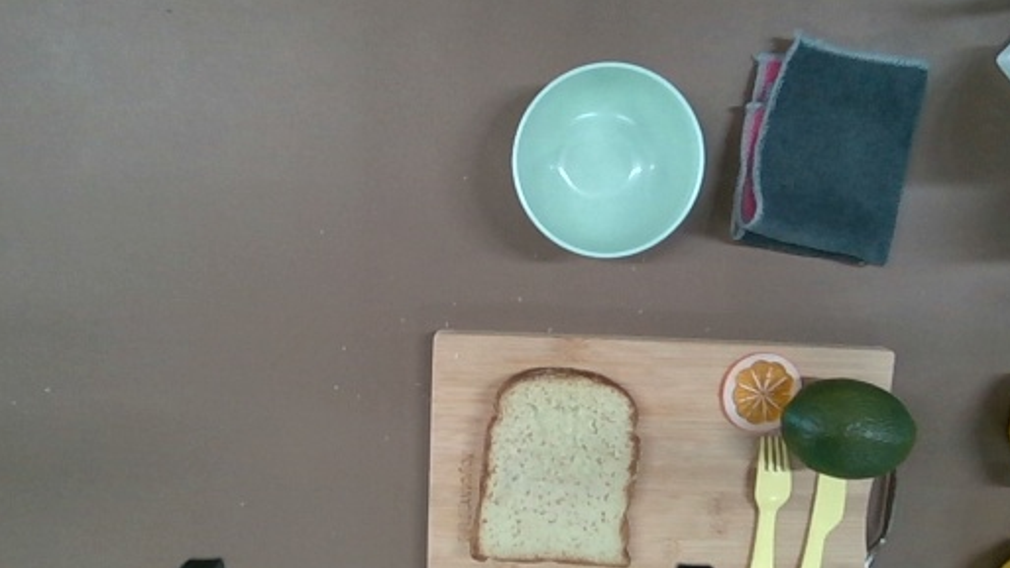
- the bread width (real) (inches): 4
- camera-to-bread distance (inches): 21
